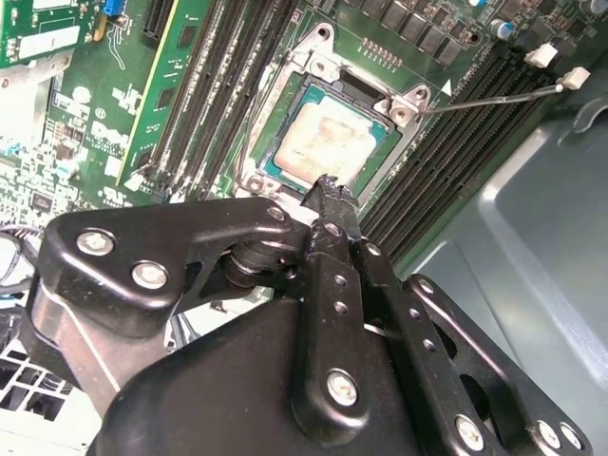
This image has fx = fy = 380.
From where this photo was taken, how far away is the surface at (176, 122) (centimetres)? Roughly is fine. around 19 centimetres
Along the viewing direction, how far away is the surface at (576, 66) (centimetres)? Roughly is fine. around 16 centimetres
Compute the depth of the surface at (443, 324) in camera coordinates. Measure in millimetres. around 107 millimetres
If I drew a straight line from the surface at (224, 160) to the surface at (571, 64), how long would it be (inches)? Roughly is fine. around 7 inches
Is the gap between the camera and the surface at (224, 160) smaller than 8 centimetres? no
